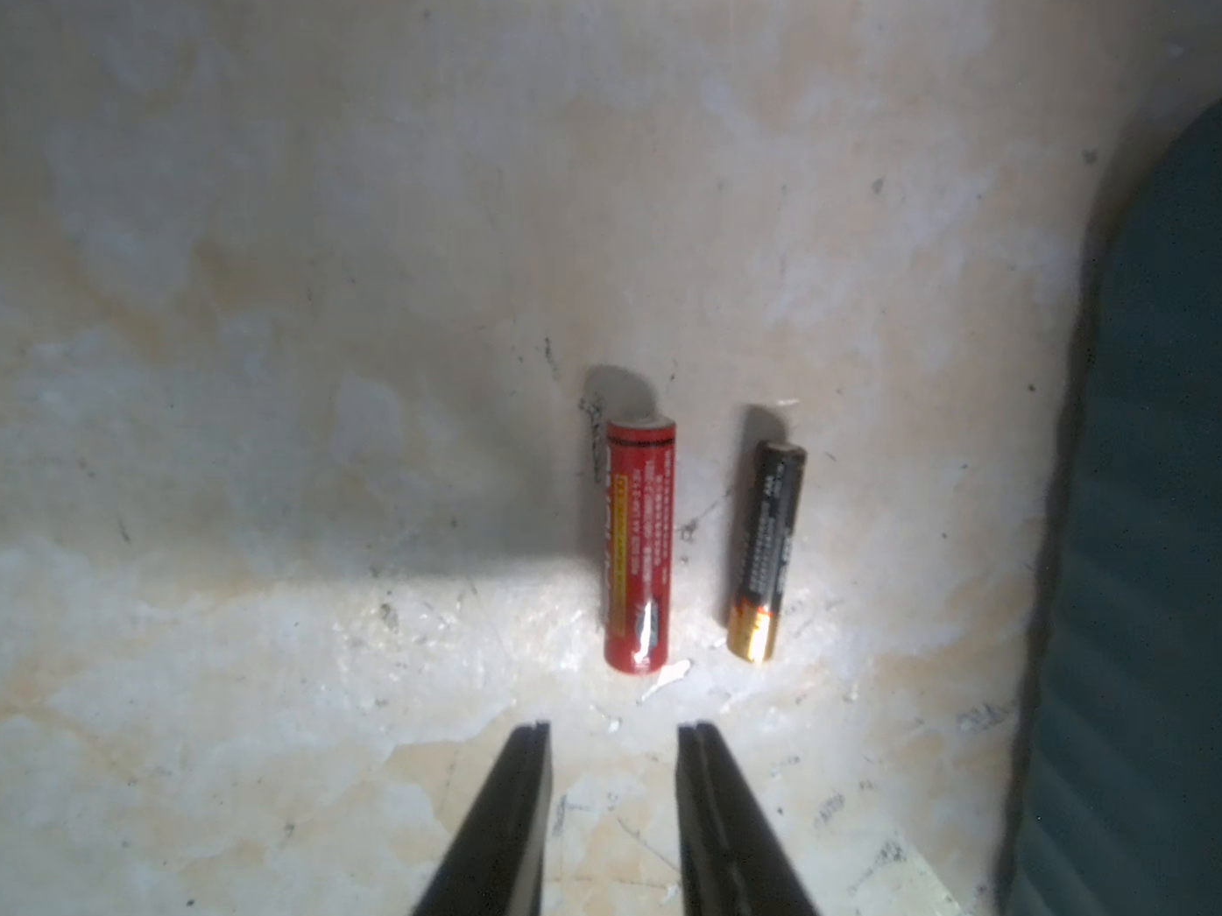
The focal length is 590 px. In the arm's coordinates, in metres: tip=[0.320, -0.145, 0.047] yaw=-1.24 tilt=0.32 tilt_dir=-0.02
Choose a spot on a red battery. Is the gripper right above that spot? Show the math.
Red battery: pixel (639, 546)
Where the gripper would land: (617, 673)
Offset right in the image ≈ 0.004 m
Offset up in the image ≈ 0.025 m
Image right, in the arm's axes = (cos(yaw), sin(yaw)) = (cos(-1.24), sin(-1.24)) = (0.325, -0.946)
Image up, in the arm's axes = (-sin(yaw), cos(yaw)) = (0.946, 0.325)
Move = offset right × image right + offset up × image up = 0.004 × (0.325, -0.946) + 0.025 × (0.946, 0.325) = (0.025, 0.004) m
Goal = tip + move = (0.320, -0.145) + (0.025, 0.004) = (0.345, -0.141) m
Distance to move = √(0.025² + 0.004²) = 0.025 m
Lined up (within 0.02 m)? 0.025 ≥ 0.02, so no
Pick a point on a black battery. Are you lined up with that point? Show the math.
Black battery: pixel (763, 553)
Where the gripper would land: (617, 673)
Offset right in the image ≈ 0.029 m
Offset up in the image ≈ 0.021 m
Image right, in the arm's axes = (cos(yaw), sin(yaw)) = (cos(-1.24), sin(-1.24)) = (0.325, -0.946)
Image up, in the arm's axes = (-sin(yaw), cos(yaw)) = (0.946, 0.325)
Move = offset right × image right + offset up × image up = 0.029 × (0.325, -0.946) + 0.021 × (0.946, 0.325) = (0.029, -0.021) m
Goal = tip + move = (0.320, -0.145) + (0.029, -0.021) = (0.349, -0.166) m
Distance to move = √(0.029² + (-0.021)²) = 0.036 m
Lined up (within 0.02 m)? 0.036 ≥ 0.02, so no
